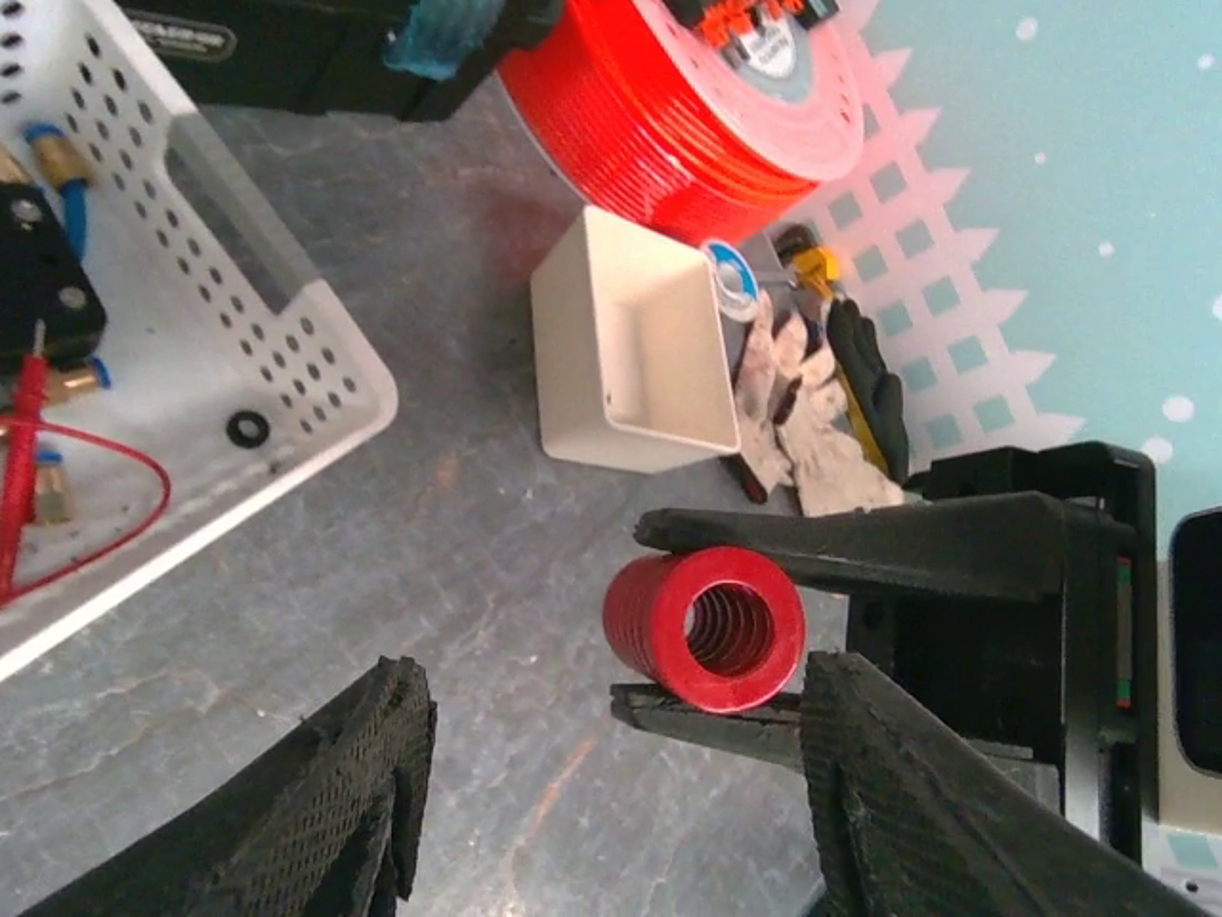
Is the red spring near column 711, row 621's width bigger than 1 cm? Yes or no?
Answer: yes
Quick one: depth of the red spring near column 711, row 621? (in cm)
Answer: 15.9 cm
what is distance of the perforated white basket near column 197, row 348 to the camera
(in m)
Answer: 0.350 m
